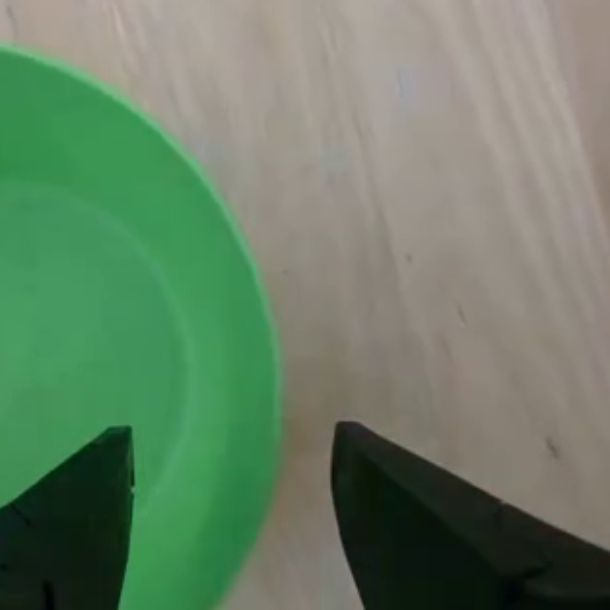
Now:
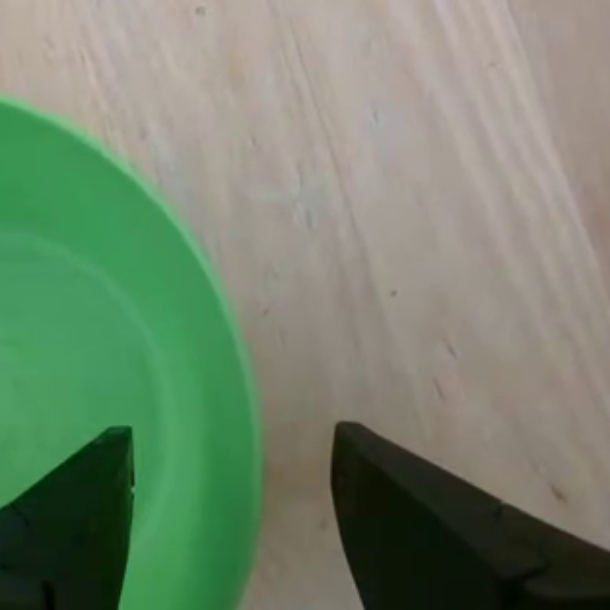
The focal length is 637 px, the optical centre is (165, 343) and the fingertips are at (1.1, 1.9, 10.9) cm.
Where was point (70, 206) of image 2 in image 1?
[101, 164]
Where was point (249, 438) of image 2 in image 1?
[270, 405]
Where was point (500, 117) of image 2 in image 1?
[522, 88]
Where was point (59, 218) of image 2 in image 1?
[89, 175]
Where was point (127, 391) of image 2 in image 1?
[153, 355]
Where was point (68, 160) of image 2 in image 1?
[102, 119]
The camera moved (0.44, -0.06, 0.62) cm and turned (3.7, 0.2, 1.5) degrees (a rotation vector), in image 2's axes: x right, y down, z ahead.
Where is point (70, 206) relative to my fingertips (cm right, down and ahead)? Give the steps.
Same point in image 1: (101, 164)
Lens distortion: small
Without the rotation = (101, 164) rotated by (-3.7, -0.2, -1.5) degrees = (96, 209)
Disparity in x = 96 − 70 = 26 px
Pixels from centre = 96 − 165 = -69 px
Depth = (focal length × move right − pixels from centre × move ahead) / disparity = (637 × 0.44 − (-69) × 0.62) / 26 = (280.28 − (-42.78)) / 26 = 323.06 / 26 = 12.4 cm
Right of the camera = (x − centre x) × depth / focal length = (70 − 165) × 12.4 / 637 = -1.8 cm
Down from the camera = (y − centre y) × depth / focal length = (206 − 343) × 12.4 / 637 = -2.7 cm
From the fingertips = (right, down, depth) − fingertips = (-1.8, -2.7, 12.4) − (1.1, 1.9, 10.9) = (-2.9, -4.6, 1.5) cm
Between the fingers? no
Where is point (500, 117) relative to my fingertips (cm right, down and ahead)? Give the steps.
Same point in image 1: (522, 88)
Lens distortion: small
Without the rotation = (522, 88) rotated by (-3.7, -0.2, -1.5) degrees = (505, 126)
Disparity in y = 126 − 117 = 9 px, too small to triangulate
Depth ≈ 13.2 cm
Right of the camera = (x − centre x) × depth / focal length = (500 − 165) × 13.2 / 637 = 6.9 cm
Down from the camera = (y − centre y) × depth / focal length = (117 − 343) × 13.2 / 637 = -4.7 cm
From the fingertips = (right, down, depth) − fingertips = (6.9, -4.7, 13.2) − (1.1, 1.9, 10.9) = (5.8, -6.6, 2.3) cm
Between the fingers? no
